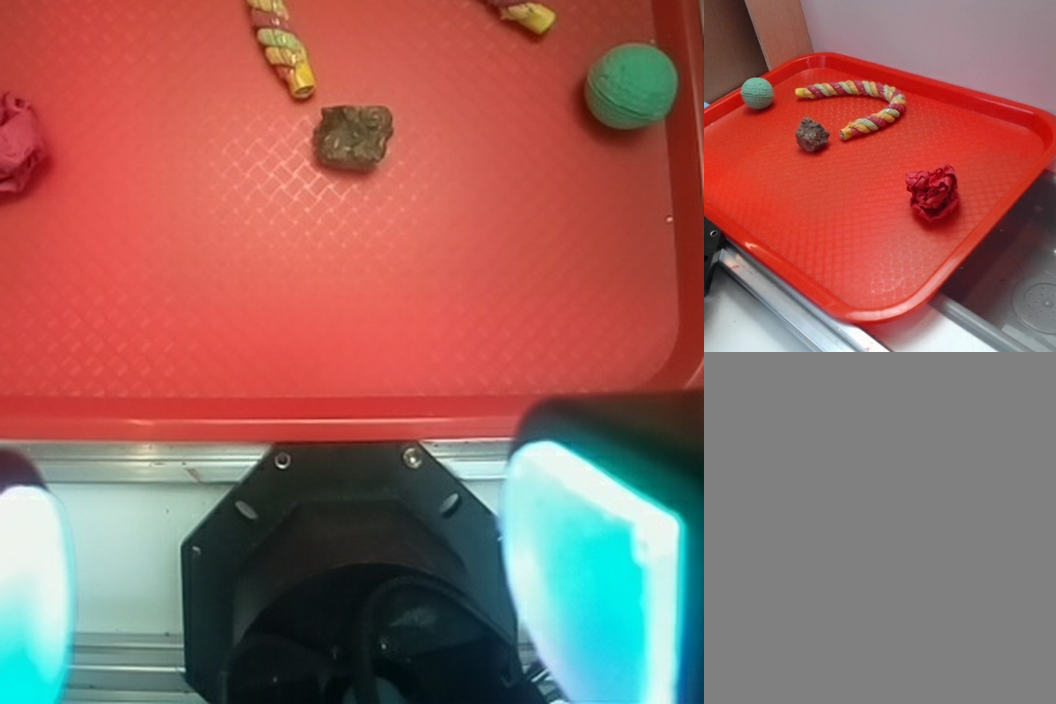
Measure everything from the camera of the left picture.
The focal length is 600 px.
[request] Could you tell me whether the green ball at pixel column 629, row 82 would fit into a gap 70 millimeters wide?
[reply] Yep
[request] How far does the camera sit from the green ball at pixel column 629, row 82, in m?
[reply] Approximately 0.28 meters
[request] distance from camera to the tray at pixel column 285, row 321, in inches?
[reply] Approximately 12 inches
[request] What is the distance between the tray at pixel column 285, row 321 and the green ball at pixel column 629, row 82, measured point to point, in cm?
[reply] Approximately 20 centimeters
